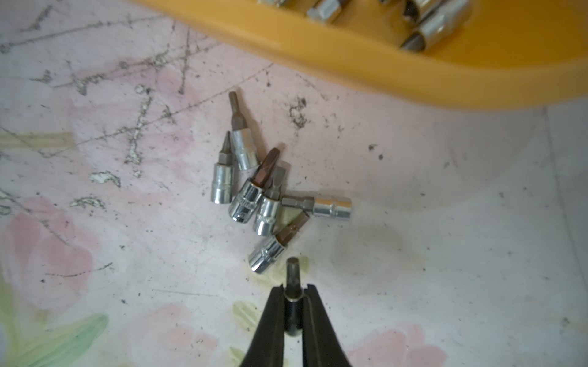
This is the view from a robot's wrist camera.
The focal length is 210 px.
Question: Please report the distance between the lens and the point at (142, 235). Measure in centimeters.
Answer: about 11.9 centimeters

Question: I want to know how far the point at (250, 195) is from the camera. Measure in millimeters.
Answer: about 100 millimeters

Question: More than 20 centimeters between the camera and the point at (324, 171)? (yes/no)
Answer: no

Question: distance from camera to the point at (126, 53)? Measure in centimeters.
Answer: about 9.9 centimeters

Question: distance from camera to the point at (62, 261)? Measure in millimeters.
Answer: about 126 millimeters

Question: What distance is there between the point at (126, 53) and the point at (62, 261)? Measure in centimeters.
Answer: about 12.3 centimeters

